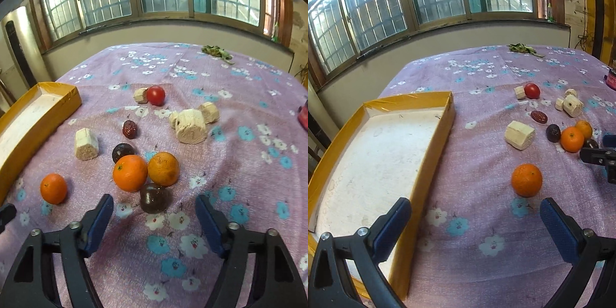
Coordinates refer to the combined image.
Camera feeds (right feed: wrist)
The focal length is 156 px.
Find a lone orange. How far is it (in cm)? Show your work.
Position in the image: (526, 179)
Endpoints: (527, 163), (527, 198)
Span in pixels = 198 - 163 = 35 px
Physical span ≈ 3.6 cm
Distance from the camera = focal length * physical span / span in pixels = 156 * 3.6 / 35 = 16.0 cm
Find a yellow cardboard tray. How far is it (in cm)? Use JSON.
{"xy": [437, 141], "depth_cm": 19.4}
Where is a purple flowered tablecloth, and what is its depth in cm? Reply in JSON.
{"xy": [477, 232], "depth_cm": 14.5}
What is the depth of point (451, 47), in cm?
104.1
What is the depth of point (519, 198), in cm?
16.2
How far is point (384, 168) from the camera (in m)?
0.21
